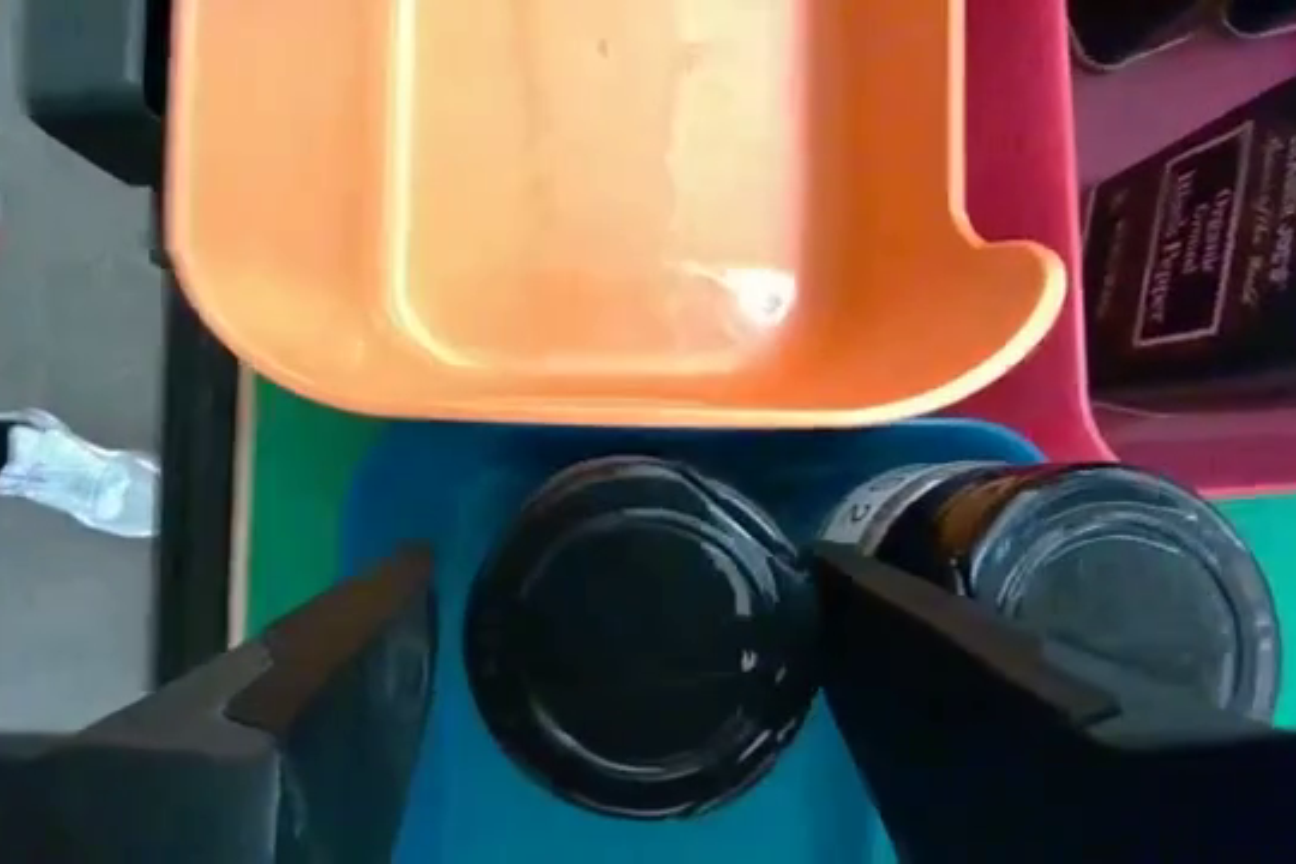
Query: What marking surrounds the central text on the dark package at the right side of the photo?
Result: A thin rectangular outline
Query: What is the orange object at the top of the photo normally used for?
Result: It is normally used for holding and organising small items.
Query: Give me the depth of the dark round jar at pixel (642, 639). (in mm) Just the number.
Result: 93
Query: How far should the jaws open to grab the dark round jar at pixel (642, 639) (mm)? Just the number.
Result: 42
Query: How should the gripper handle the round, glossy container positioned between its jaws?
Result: Grip it gently but firmly by its sides
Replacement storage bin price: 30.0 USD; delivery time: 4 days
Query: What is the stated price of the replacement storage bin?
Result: The stated price of the replacement storage bin is 30.0 USD.
